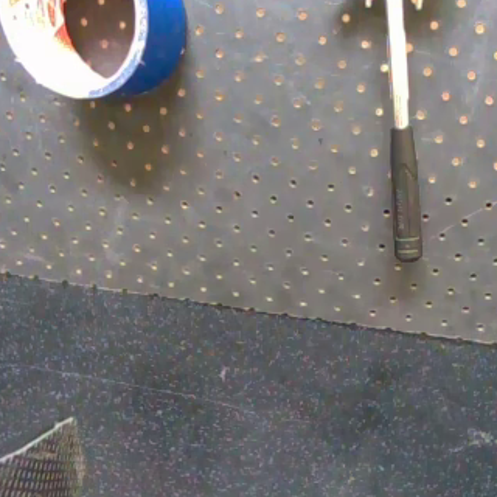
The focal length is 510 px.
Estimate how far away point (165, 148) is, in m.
0.350
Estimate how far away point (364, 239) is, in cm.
35.4
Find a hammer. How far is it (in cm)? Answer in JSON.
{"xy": [406, 210], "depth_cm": 33.2}
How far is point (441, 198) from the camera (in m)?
0.332
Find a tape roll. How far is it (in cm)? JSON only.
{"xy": [95, 34], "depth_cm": 32.5}
